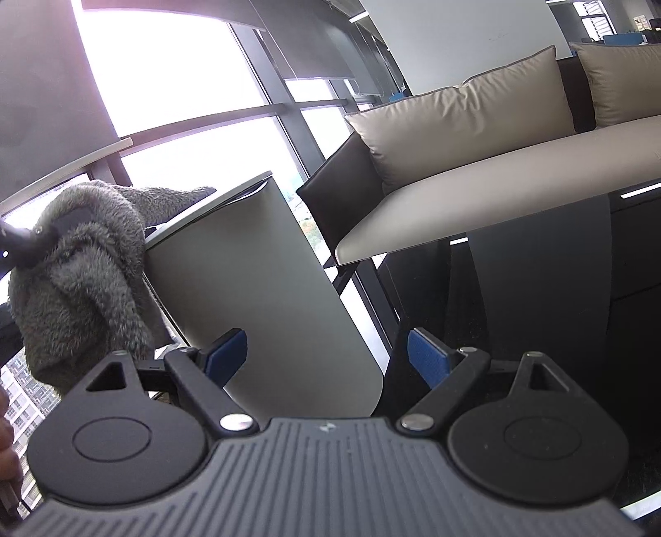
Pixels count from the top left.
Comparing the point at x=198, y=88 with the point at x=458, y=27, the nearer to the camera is the point at x=458, y=27.
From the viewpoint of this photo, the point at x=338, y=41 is 3.61 meters away.
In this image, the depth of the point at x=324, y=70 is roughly 2.82 meters.
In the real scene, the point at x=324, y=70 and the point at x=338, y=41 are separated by 1.41 meters, point to point.
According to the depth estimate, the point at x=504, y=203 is 0.69 meters from the camera.
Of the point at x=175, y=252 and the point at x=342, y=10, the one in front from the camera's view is the point at x=175, y=252.
